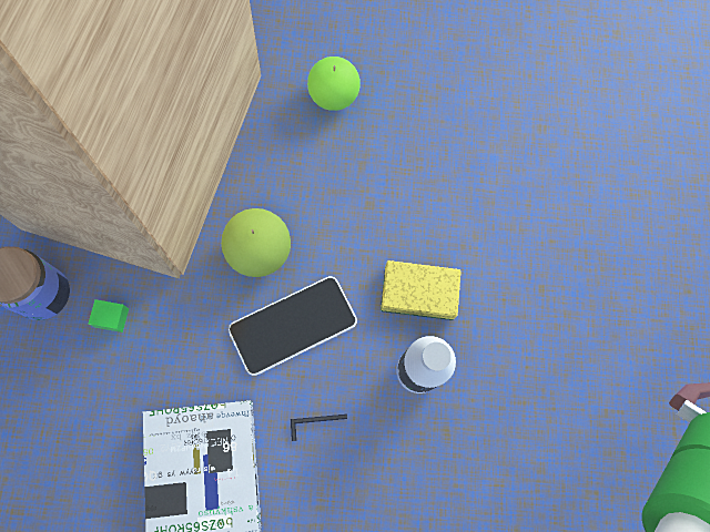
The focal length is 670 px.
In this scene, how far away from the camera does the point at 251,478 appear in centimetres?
75.3

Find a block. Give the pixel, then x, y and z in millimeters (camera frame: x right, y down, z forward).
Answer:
[109, 316], at (-293, 60, 800)

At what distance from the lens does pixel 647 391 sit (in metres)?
0.83

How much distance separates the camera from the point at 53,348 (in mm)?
811

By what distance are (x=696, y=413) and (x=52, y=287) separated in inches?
26.58

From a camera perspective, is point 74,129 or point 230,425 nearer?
point 74,129

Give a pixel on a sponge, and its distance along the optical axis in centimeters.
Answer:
[421,290], 82.6 centimeters

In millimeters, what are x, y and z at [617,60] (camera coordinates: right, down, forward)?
(376, -295, 959)

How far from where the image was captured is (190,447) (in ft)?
2.49

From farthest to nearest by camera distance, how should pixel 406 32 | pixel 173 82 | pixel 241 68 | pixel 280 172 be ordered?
1. pixel 406 32
2. pixel 280 172
3. pixel 241 68
4. pixel 173 82

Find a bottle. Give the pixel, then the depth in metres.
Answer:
(426, 365), 0.696 metres

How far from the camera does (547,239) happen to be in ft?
2.89

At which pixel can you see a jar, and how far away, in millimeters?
(31,285), 729 millimeters

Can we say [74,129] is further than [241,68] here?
No

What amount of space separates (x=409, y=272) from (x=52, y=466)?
478 mm

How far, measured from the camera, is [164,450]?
0.76 m

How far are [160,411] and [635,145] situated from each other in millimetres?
712

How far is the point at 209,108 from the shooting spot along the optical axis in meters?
0.74

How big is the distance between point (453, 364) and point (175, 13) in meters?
0.44

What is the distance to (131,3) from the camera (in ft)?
1.62

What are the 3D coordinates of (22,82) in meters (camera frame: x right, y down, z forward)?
(-0.197, -0.109, 0.397)
